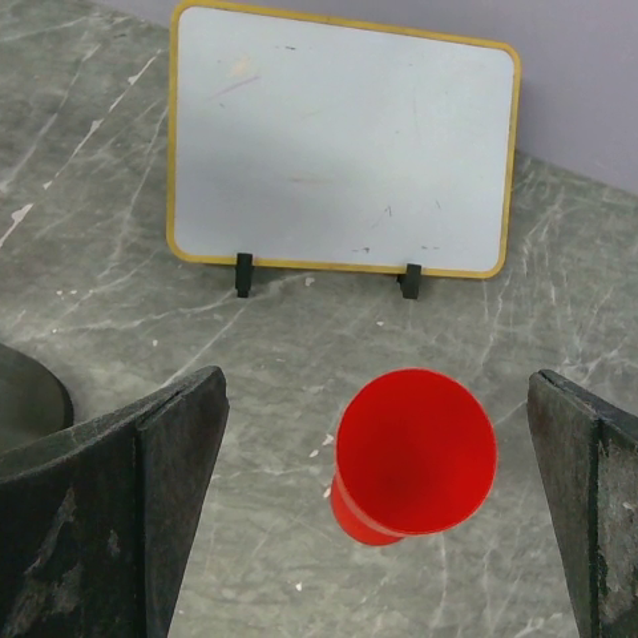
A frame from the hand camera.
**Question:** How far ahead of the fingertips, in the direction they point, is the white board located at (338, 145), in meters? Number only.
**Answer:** 0.318

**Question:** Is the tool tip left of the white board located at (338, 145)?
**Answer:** No

